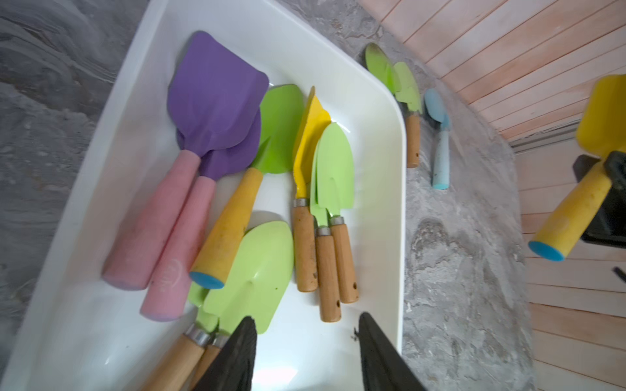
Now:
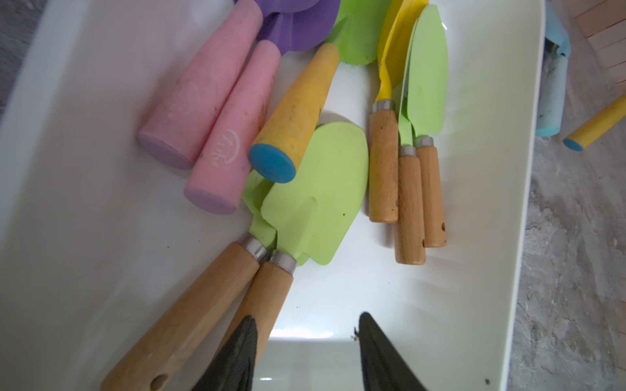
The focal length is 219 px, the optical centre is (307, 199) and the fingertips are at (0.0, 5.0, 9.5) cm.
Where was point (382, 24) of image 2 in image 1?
[293, 144]
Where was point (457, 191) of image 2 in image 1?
[365, 254]
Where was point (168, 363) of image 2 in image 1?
out of view
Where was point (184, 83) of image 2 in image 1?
[138, 231]
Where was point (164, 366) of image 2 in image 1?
out of view
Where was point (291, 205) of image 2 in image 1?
[229, 293]
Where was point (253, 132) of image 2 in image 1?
[192, 255]
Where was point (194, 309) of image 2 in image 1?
out of view
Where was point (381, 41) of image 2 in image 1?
[293, 156]
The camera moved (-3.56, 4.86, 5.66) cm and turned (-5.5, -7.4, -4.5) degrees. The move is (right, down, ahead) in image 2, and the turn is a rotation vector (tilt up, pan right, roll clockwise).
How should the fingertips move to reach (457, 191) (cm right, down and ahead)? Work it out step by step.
In image 1: (365, 254)
Lens distortion: small
Corrected for the turn = (365, 254) rotated by (5.5, 7.4, 4.5) degrees = (391, 240)
Disparity in x = 391 - 457 = -66 px
Pixels from centre = 391 - 307 = 84 px
Depth = (focal length * move right - pixels from centre * move ahead) / disparity = (219 * (-3.56) - 84 * 5.66) / (-66) = (-779.64 - 475.44) / (-66) = -1255.08 / (-66) = 19.0 cm
Right of the camera = (x - centre x) * depth / focal length = (457 - 307) * 19.0 / 219 = 13.0 cm
Down from the camera = (y - centre y) * depth / focal length = (191 - 199) * 19.0 / 219 = -0.7 cm
Offset = (right, down, depth) - fingertips = (13.0, -0.7, 19.0) - (0.0, 5.0, 9.5) = (13.0, -5.7, 9.5) cm
Between the fingers? no
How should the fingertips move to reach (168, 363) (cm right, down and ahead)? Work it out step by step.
In image 1: out of view, so can't triangulate
Depth: about 10.5 cm
Right of the camera: about -6.7 cm
Down from the camera: about 7.4 cm
Offset = (right, down, depth) - fingertips = (-6.7, 7.4, 10.5) - (0.0, 5.0, 9.5) = (-6.7, 2.4, 1.0) cm
Between the fingers? no
